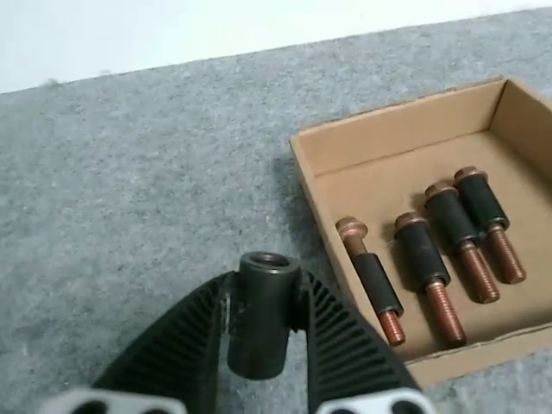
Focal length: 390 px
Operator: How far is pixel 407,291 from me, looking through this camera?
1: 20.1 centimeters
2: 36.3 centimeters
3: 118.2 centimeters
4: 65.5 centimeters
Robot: 1
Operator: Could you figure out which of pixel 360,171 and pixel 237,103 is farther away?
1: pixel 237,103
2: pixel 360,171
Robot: 1
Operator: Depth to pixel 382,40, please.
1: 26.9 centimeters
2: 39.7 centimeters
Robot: 2
